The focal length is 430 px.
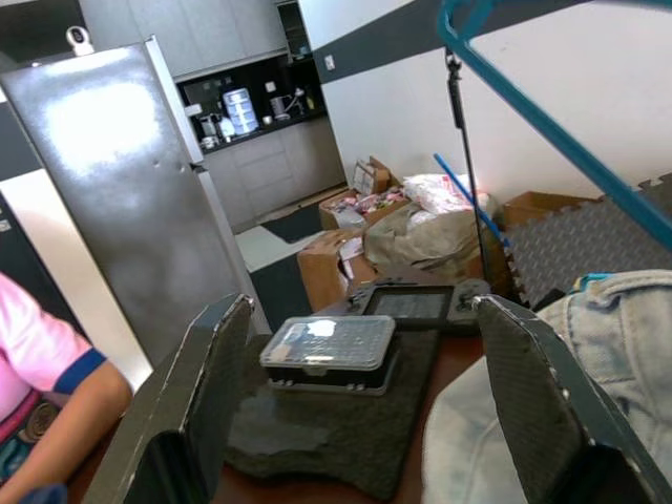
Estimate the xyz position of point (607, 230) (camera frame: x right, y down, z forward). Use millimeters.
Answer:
(721, -61, 1156)

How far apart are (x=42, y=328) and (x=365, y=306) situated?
477 mm

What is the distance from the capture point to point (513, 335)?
0.092m

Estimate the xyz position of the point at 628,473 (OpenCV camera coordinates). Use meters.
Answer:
(0.042, 0.032, 0.063)

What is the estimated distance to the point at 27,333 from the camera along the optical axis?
0.619m

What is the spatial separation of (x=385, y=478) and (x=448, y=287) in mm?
280

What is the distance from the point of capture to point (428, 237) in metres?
1.608

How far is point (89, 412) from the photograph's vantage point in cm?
54.9

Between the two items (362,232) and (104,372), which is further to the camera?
(362,232)

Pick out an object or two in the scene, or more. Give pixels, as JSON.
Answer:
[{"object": "clear plastic box", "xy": [328, 344]}]

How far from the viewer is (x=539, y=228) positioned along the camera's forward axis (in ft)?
4.026

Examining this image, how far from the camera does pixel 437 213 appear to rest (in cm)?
166.0

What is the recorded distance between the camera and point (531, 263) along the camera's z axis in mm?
1232

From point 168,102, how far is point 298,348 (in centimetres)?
138.2

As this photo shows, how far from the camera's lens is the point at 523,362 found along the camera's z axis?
0.086m

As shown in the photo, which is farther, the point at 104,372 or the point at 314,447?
the point at 104,372

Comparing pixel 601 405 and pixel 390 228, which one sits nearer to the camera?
pixel 601 405

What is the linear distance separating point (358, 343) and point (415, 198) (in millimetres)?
1359
